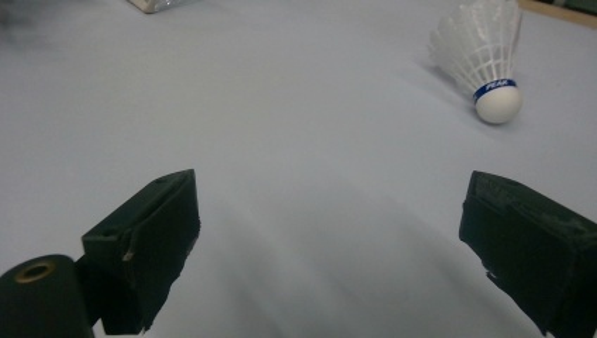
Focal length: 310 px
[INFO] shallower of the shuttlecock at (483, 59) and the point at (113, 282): the point at (113, 282)
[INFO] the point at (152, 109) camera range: 8.8 inches
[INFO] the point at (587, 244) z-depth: 2.3 inches
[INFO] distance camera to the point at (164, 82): 9.6 inches
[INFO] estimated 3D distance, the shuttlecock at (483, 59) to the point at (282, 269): 7.5 inches
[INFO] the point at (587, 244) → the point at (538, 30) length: 13.5 inches
